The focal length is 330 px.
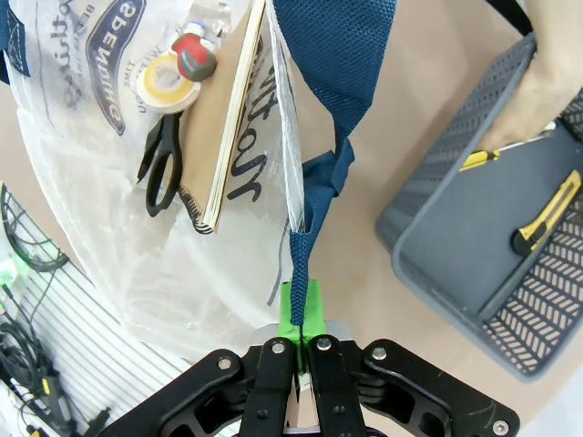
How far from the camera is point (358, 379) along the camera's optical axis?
94 mm

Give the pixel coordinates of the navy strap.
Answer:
[333,55]

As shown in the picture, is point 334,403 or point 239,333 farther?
point 239,333

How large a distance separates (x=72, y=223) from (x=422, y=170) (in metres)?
0.39

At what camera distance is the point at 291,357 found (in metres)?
0.10

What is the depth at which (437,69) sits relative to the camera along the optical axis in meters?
0.32

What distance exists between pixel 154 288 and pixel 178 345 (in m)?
0.08

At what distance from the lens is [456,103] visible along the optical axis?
1.048 ft

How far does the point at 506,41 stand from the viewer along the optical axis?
298 millimetres

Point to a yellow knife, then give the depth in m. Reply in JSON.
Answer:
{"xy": [547, 214], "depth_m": 0.298}

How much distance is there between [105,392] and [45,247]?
12.90 inches

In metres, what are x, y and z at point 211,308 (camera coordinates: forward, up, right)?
(0.367, -0.091, -0.085)

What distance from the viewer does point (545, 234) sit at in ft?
0.98

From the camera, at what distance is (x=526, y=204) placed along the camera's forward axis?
30.7 cm

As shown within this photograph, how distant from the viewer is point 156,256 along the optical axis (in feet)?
1.18

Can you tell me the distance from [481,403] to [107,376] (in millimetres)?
694

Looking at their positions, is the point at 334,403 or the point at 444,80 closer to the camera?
the point at 334,403

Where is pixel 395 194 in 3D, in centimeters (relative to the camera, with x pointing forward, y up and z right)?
(33.9, 3.6, 11.6)

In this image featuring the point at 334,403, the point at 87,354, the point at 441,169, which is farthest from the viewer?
the point at 87,354
